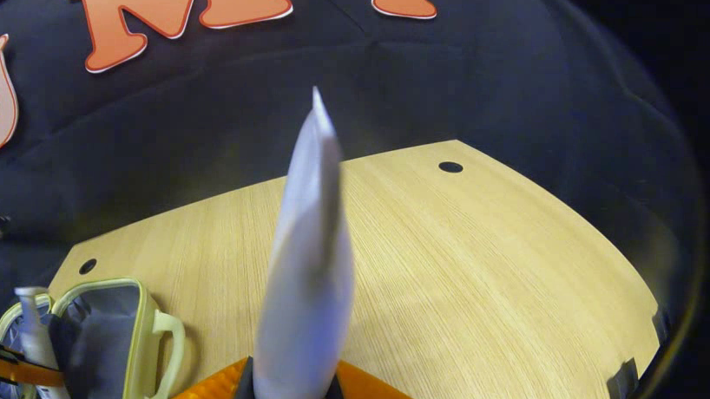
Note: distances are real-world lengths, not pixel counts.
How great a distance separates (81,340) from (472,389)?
1.764 ft

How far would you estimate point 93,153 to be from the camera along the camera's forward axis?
1.130 feet

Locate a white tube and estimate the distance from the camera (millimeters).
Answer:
(305, 284), 88 millimeters

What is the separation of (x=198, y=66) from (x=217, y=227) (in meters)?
0.34

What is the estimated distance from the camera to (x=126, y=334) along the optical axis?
0.780 feet

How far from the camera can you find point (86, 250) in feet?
1.34

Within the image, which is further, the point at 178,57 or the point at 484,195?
the point at 484,195

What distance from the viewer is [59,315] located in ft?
0.64

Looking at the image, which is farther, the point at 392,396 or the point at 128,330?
the point at 128,330

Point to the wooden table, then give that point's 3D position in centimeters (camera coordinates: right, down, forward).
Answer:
(489, 284), at (19.0, 11.8, 33.1)

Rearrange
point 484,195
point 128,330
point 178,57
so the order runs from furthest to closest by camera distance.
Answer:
point 484,195
point 178,57
point 128,330

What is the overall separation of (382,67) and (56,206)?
0.77 meters

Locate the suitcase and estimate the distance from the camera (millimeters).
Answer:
[134,347], 177 millimeters

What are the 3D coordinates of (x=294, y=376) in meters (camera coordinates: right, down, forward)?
(-0.020, 0.078, 0.087)

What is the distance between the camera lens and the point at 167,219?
0.50 m

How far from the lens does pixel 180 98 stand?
38.3 cm

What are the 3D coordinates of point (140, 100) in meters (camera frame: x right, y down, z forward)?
(-0.341, -0.215, 0.344)

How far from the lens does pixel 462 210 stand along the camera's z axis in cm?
47.6

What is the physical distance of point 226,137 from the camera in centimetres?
47.7

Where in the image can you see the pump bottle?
(35, 343)

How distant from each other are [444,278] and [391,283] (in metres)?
0.07
